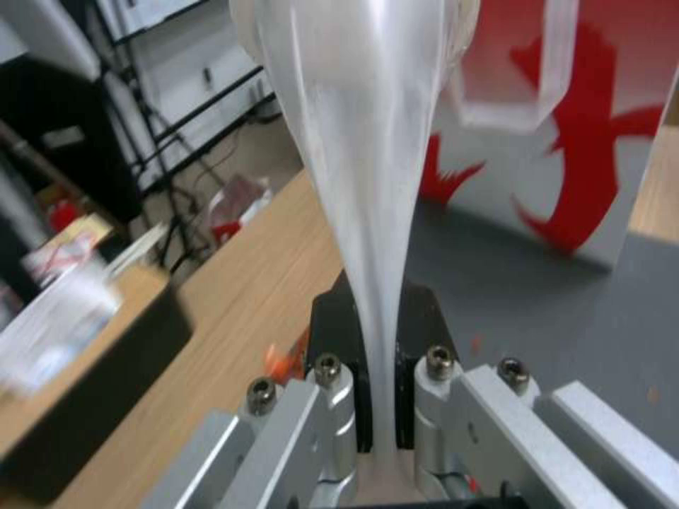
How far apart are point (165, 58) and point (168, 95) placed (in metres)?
0.176

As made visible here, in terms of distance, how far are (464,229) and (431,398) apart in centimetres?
43.0

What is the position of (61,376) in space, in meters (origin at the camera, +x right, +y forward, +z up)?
(-0.323, 0.397, -0.104)

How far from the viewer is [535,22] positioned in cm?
32.2

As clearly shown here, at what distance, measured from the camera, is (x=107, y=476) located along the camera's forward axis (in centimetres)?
40.3

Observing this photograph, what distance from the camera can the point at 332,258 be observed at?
1.739ft

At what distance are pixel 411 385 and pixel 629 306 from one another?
15.36 inches

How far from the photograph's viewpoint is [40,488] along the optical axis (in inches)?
15.19

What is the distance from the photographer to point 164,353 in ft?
1.555

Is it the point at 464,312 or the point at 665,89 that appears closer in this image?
the point at 665,89

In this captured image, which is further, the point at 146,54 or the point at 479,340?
the point at 146,54

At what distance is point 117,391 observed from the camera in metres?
0.433

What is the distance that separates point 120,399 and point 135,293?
106mm

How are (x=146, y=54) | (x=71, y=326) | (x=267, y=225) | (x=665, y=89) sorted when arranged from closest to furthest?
(x=665, y=89)
(x=71, y=326)
(x=267, y=225)
(x=146, y=54)

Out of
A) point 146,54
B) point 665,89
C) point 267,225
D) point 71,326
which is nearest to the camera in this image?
point 665,89

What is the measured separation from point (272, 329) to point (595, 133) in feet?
1.349

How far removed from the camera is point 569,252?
1.391ft

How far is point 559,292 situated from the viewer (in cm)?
39.5

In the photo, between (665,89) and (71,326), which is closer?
(665,89)

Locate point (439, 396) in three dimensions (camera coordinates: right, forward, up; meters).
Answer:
(0.028, 0.093, -0.028)

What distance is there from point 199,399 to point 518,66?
469mm

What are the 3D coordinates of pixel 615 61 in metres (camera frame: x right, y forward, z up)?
(0.249, 0.304, 0.132)

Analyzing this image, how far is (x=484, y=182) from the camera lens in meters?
0.450
